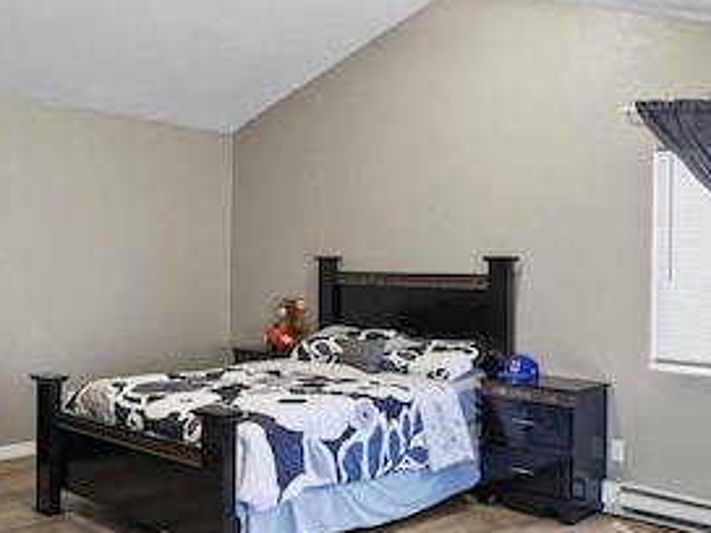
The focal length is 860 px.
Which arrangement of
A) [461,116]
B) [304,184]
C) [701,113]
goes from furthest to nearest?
1. [304,184]
2. [461,116]
3. [701,113]

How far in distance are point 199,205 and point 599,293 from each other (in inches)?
126

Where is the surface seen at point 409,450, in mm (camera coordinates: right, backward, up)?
(256, -4071, -889)

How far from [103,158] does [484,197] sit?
2.64 m

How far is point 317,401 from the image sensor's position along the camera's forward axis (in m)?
3.84

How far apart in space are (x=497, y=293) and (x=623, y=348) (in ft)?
2.50

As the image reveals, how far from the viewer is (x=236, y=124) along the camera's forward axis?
658cm

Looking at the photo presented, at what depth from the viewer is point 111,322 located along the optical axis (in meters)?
5.94

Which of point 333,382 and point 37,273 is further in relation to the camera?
point 37,273

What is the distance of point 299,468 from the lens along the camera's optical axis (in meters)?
3.53

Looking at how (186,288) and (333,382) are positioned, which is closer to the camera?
(333,382)

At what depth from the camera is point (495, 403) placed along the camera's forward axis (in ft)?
14.9

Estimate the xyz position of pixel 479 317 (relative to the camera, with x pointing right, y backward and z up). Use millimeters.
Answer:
(722, -4989, -304)

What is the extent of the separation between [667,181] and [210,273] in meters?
3.51

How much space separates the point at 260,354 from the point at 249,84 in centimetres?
187

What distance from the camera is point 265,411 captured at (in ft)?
11.9

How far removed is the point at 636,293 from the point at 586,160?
30.2 inches

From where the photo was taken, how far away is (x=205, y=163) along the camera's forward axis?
6537 mm

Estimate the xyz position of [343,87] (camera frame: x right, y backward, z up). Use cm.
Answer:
(-8, -591, 121)

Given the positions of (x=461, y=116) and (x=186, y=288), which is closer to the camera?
(x=461, y=116)

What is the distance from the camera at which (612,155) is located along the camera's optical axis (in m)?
4.54

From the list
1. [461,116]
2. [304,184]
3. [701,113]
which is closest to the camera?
[701,113]

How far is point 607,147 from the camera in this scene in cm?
456
